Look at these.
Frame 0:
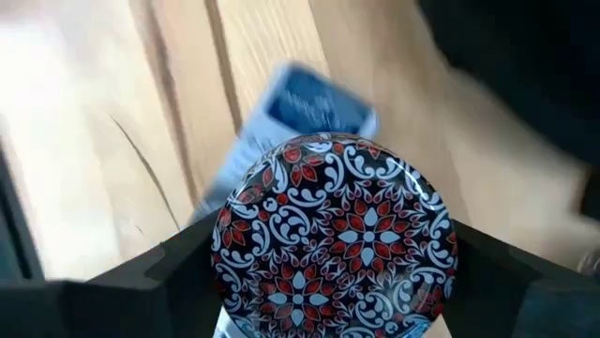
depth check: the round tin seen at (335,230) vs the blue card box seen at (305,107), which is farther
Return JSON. {"result": "blue card box"}
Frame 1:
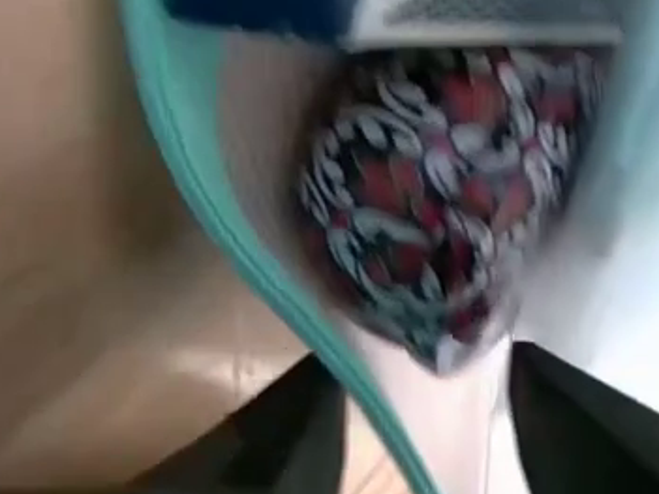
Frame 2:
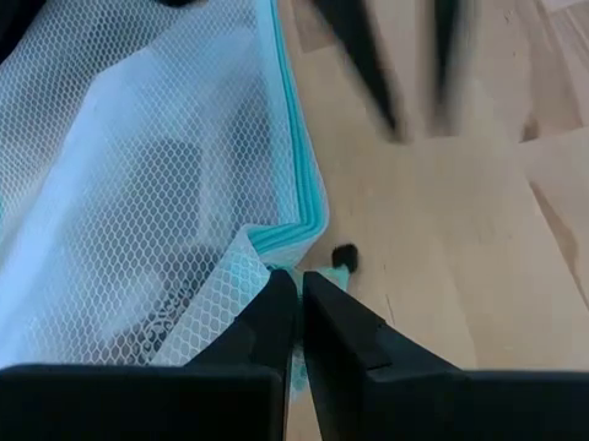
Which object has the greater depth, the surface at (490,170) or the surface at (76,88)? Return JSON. {"result": "surface at (76,88)"}
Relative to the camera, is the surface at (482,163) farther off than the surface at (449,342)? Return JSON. {"result": true}
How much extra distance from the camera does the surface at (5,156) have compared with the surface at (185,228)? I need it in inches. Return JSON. {"result_in": 1.8}
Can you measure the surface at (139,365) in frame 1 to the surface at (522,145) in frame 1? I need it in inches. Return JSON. {"result_in": 2.6}
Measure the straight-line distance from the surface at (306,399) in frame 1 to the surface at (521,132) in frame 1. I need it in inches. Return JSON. {"result_in": 1.9}
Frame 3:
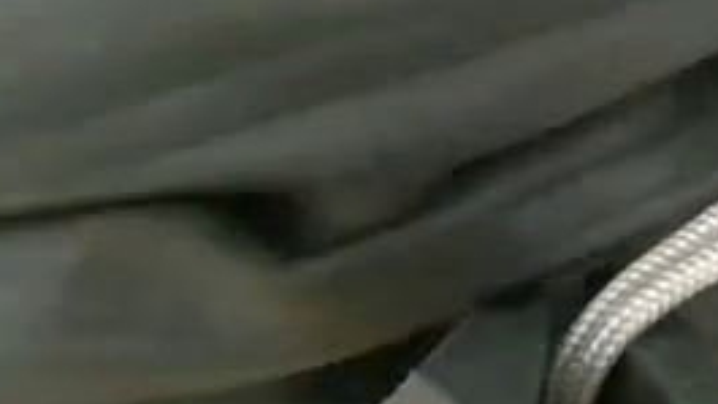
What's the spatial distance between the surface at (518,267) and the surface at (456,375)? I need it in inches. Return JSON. {"result_in": 1.2}
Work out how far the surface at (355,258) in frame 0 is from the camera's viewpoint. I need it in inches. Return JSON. {"result_in": 2.9}
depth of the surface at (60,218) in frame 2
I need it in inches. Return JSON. {"result_in": 7.7}
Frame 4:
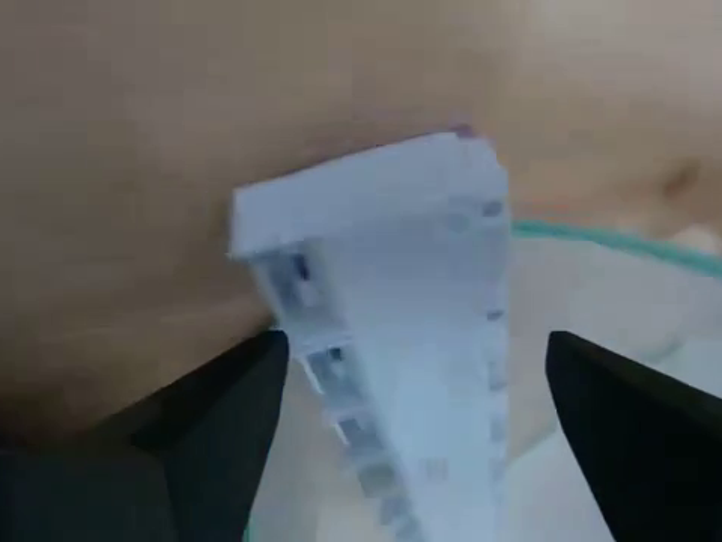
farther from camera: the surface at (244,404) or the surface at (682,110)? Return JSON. {"result": "surface at (682,110)"}
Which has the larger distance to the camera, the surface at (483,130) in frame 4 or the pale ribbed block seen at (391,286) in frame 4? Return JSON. {"result": "surface at (483,130) in frame 4"}
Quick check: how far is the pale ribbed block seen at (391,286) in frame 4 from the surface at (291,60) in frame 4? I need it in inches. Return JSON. {"result_in": 2.0}
